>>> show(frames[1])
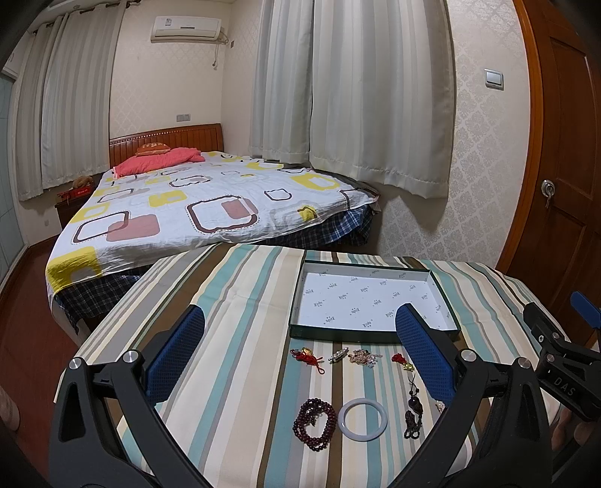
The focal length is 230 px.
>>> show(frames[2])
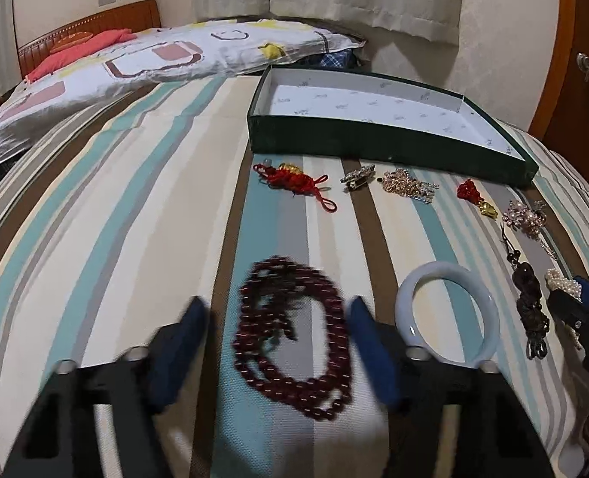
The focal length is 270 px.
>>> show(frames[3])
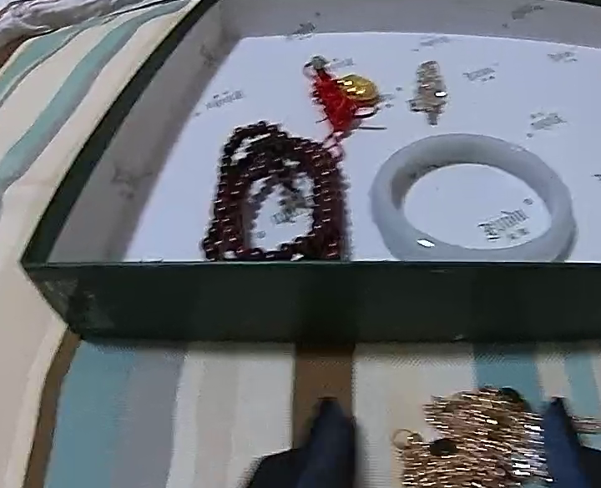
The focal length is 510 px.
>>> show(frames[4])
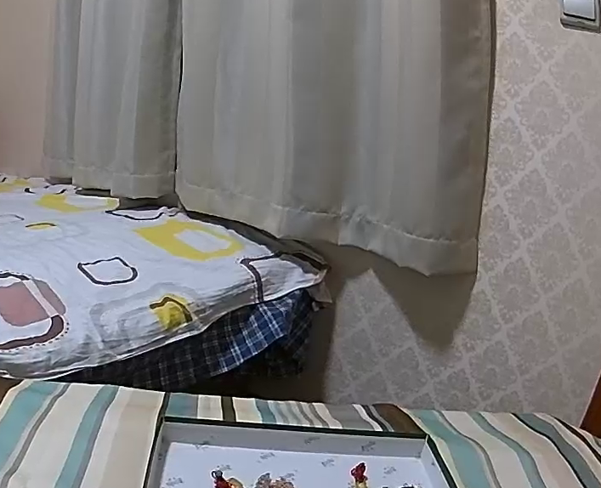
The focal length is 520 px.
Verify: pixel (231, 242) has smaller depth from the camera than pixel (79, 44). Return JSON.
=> {"answer": true}
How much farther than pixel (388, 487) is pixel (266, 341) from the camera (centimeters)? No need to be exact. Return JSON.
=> {"answer_cm": 54}
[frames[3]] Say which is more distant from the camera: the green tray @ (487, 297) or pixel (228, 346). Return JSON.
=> {"answer": "pixel (228, 346)"}
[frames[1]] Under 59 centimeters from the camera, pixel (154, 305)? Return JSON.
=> {"answer": true}
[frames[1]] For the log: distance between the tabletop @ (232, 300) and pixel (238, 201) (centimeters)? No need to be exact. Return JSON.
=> {"answer_cm": 54}
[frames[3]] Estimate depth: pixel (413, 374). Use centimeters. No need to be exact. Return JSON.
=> {"answer_cm": 13}
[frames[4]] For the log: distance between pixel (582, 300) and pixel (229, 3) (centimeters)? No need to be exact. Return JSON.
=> {"answer_cm": 105}
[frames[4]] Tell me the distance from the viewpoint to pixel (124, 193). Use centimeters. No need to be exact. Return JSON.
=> {"answer_cm": 152}
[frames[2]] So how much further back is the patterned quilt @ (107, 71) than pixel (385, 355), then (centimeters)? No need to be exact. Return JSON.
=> {"answer_cm": 34}
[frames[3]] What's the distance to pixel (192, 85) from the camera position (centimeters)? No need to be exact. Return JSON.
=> {"answer_cm": 25}
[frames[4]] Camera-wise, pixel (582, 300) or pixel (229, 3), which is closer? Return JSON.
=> {"answer": "pixel (582, 300)"}
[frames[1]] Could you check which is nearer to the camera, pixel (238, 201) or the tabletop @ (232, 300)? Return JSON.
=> {"answer": "tabletop @ (232, 300)"}
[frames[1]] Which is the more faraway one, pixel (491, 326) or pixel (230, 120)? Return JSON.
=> {"answer": "pixel (230, 120)"}
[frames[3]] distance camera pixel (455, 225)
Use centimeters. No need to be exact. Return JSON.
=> {"answer_cm": 17}
